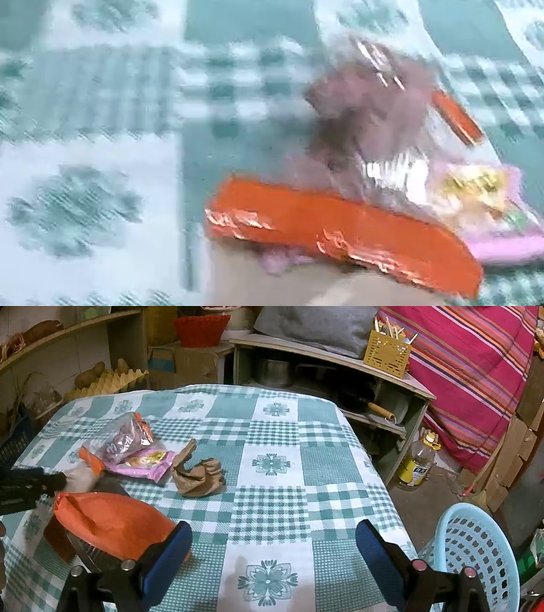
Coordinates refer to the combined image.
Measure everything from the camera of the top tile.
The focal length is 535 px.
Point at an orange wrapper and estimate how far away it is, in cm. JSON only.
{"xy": [343, 236], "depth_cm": 15.3}
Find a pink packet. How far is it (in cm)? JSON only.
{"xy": [498, 211], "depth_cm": 20.2}
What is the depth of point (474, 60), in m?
0.301
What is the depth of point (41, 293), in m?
0.167
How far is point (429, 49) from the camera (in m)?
0.298
